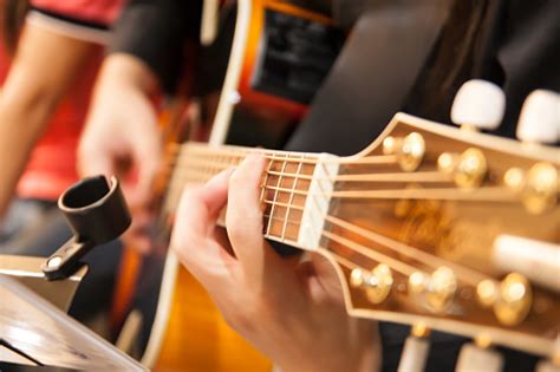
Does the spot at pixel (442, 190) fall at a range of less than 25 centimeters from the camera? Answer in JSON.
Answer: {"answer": false}
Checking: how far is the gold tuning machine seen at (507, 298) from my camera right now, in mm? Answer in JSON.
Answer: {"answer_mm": 407}
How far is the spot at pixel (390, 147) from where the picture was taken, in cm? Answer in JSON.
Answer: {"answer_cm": 48}
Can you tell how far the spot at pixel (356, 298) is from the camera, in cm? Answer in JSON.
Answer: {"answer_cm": 49}
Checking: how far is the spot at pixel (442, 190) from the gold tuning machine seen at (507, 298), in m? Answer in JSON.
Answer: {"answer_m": 0.06}
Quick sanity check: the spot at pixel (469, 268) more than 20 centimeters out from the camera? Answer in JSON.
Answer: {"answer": true}
